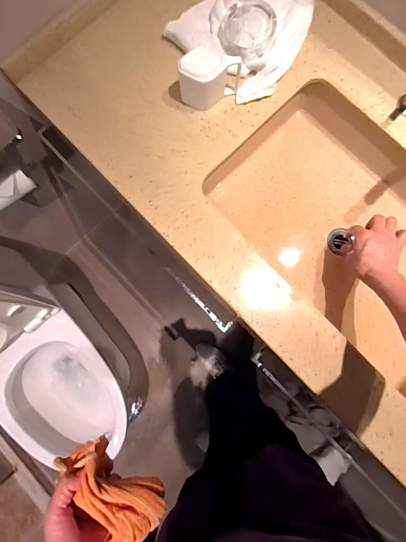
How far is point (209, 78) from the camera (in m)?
0.541
